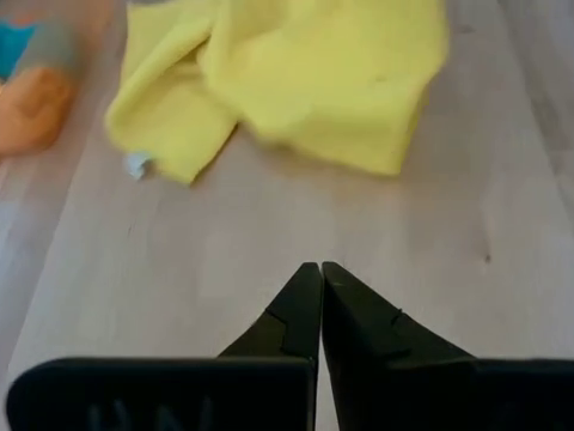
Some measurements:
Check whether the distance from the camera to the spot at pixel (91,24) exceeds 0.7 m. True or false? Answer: false
